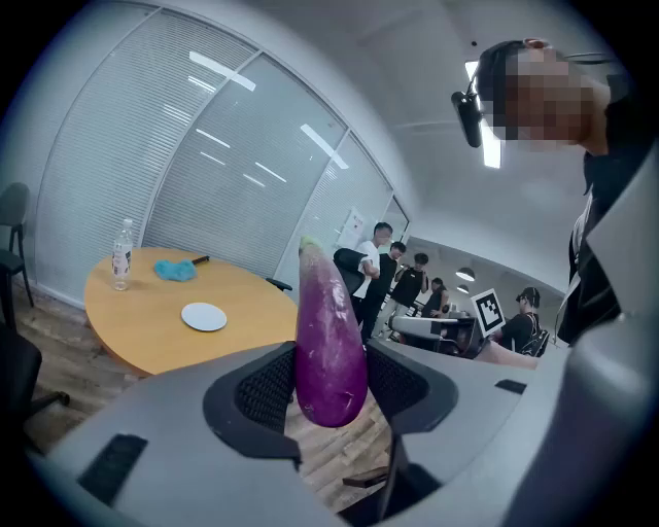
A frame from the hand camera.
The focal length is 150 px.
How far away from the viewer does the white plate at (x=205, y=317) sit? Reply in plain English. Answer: It's roughly 438mm from the lens.
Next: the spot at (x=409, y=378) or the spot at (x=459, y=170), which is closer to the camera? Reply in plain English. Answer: The spot at (x=409, y=378) is nearer the lens.
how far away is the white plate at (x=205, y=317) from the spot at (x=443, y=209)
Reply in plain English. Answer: About 3381mm apart.
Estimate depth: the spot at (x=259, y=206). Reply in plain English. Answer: The spot at (x=259, y=206) sits about 1136mm away.
